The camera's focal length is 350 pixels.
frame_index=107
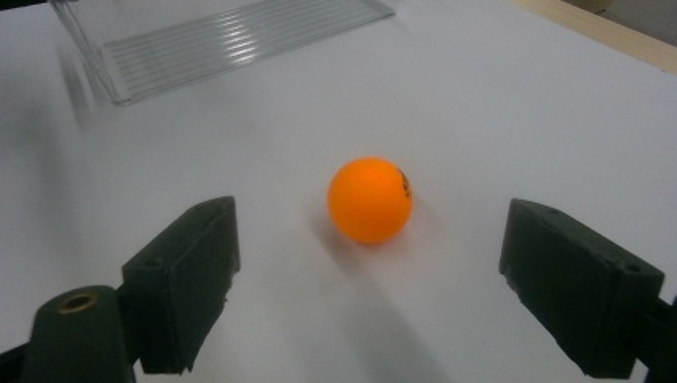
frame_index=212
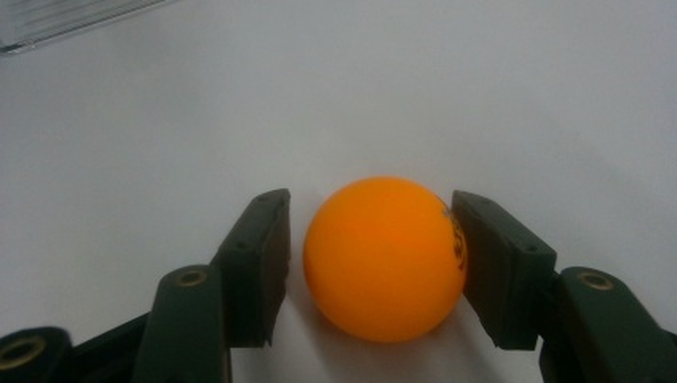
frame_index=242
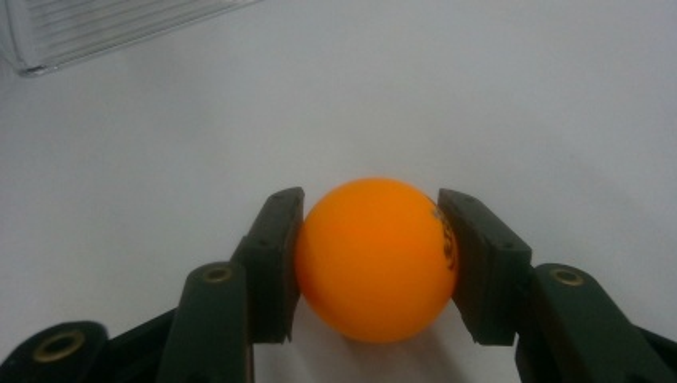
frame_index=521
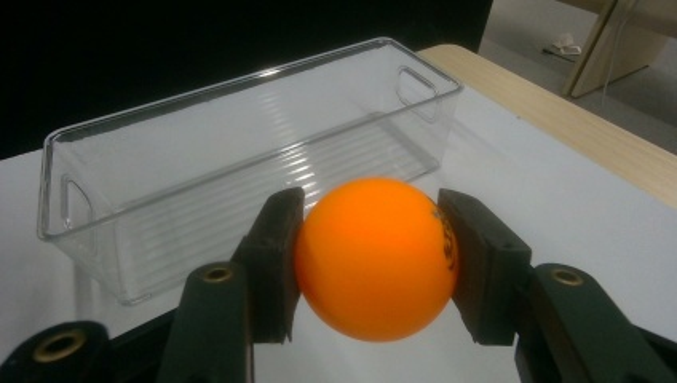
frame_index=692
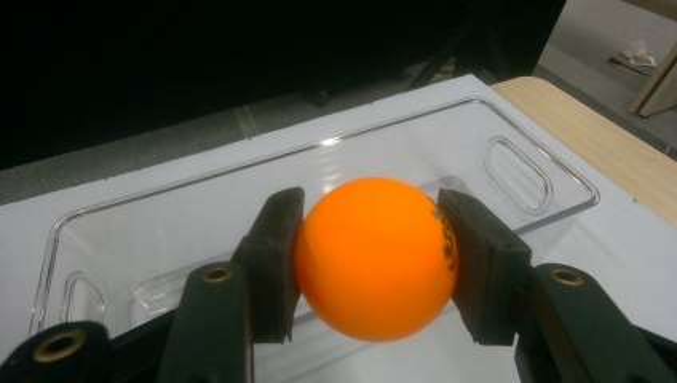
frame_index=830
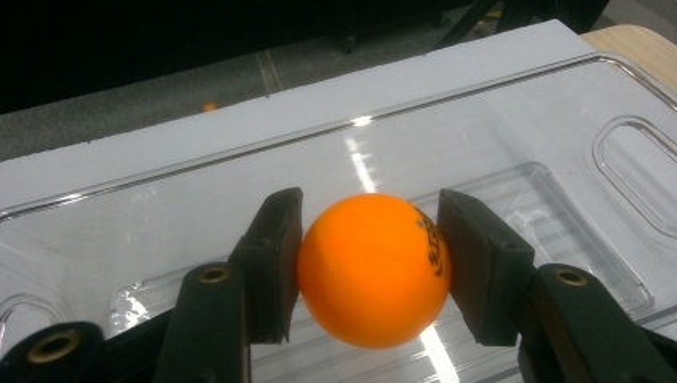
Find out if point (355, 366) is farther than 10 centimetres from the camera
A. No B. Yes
B
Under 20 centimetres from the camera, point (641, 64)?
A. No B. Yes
A
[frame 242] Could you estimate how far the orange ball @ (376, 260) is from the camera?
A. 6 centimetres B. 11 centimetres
A
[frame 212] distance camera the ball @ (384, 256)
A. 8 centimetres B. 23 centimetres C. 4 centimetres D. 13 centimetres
A
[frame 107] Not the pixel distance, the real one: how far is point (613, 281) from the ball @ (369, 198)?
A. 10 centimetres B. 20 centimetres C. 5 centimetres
A
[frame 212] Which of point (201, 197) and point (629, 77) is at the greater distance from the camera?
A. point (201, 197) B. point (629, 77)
B
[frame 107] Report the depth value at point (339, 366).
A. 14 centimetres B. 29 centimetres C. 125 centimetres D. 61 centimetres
A
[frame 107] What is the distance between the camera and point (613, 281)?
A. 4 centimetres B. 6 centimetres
B
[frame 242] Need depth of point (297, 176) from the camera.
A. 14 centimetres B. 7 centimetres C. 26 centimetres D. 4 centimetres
A
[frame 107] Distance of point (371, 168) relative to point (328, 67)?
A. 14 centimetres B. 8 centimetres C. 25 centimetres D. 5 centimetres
A
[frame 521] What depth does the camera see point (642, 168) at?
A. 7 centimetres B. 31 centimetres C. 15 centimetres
B
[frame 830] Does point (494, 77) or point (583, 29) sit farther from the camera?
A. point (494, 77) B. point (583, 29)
B
